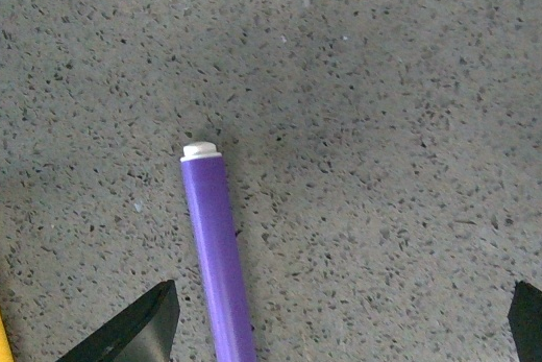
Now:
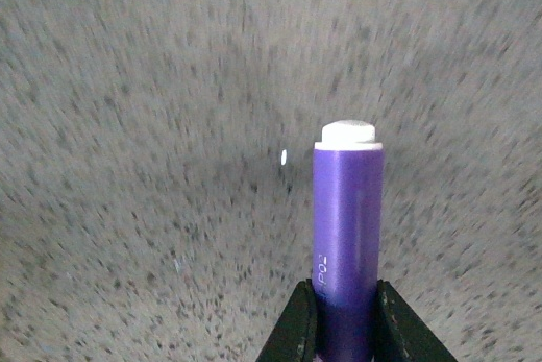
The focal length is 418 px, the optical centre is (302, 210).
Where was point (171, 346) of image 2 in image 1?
[142, 273]
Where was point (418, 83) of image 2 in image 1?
[317, 25]
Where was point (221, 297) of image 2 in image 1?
[176, 229]
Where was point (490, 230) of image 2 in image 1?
[393, 145]
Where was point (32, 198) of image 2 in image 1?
[12, 167]
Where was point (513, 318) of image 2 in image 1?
[421, 218]
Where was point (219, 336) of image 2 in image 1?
[179, 260]
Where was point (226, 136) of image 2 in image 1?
[159, 94]
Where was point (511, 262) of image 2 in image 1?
[414, 170]
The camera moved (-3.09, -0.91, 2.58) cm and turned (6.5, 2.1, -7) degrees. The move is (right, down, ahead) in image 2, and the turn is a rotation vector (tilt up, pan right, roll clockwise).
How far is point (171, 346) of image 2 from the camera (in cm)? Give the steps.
Match in image 1: (142, 273)
Lens distortion: small
Without the rotation = (142, 273) rotated by (-6.5, -2.1, 7) degrees = (111, 302)
Disparity in x = 111 − 171 = -60 px
Pixels from centre = 111 − 302 = -191 px
Depth = (focal length × move right − pixels from centre × move ahead) / disparity = (418 × (-3.09) − (-191) × 2.58) / (-60) = (-1291.62 − (-492.78)) / (-60) = -798.84 / (-60) = 13.3 cm
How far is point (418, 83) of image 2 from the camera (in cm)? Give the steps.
Match in image 1: (317, 25)
Lens distortion: small
Without the rotation = (317, 25) rotated by (-6.5, -2.1, 7) degrees = (320, 81)
Disparity in x = 320 − 418 = -98 px
Pixels from centre = 320 − 302 = 18 px
Depth = (focal length × move right − pixels from centre × move ahead) / disparity = (418 × (-3.09) − 18 × 2.58) / (-98) = (-1291.62 − 46.44) / (-98) = -1338.06 / (-98) = 13.7 cm
